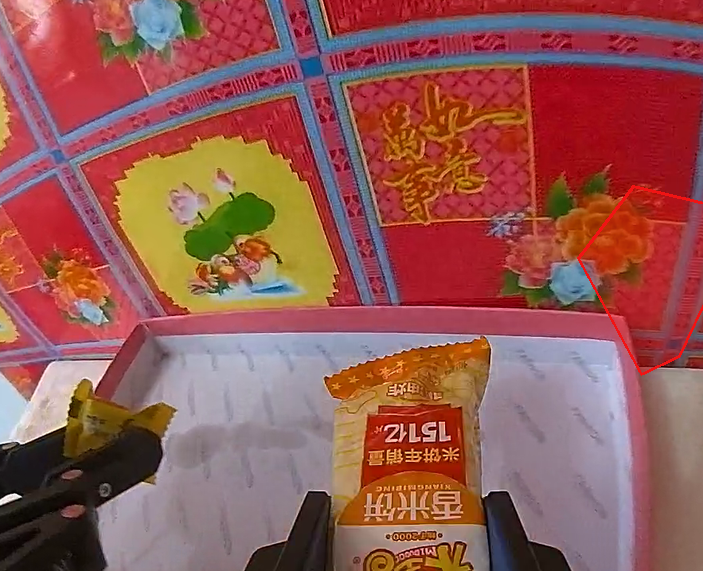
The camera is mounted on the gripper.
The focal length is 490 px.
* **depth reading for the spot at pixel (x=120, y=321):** 11.9 inches
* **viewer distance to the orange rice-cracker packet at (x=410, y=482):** 4.2 inches
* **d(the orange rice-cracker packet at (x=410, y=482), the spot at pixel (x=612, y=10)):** 6.1 inches
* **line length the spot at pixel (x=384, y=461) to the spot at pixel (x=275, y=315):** 6.3 inches
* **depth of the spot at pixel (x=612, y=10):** 4.9 inches
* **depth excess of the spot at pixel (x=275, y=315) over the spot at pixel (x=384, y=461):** 5.9 inches
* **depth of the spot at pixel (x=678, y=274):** 7.0 inches
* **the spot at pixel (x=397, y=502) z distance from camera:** 4.1 inches
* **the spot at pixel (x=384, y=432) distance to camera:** 4.7 inches
